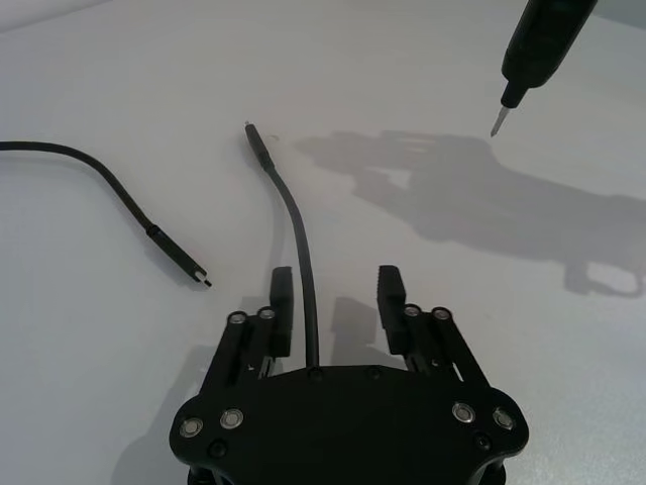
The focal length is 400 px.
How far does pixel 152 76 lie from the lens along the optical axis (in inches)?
10.75

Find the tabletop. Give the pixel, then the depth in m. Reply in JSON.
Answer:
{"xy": [101, 80], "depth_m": 0.257}

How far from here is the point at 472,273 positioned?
194 millimetres

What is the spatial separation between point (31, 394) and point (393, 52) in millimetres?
376

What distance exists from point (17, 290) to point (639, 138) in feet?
1.320

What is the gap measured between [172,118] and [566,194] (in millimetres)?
250

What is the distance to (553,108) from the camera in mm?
323

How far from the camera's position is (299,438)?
3.66 inches

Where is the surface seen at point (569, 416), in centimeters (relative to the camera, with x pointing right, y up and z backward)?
(9.5, -6.6, -15.1)

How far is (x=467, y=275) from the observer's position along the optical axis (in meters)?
0.193

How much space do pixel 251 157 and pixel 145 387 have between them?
14.2 centimetres

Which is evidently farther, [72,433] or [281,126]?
[281,126]

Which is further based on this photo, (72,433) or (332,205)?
(332,205)

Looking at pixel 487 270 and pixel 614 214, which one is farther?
pixel 614 214

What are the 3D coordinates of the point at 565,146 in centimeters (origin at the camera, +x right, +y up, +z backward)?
(17.6, 7.1, -28.5)

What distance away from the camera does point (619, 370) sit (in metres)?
0.166

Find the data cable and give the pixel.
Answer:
[298, 232]

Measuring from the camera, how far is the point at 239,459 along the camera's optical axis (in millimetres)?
88

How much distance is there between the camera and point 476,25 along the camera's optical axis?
44.4 centimetres
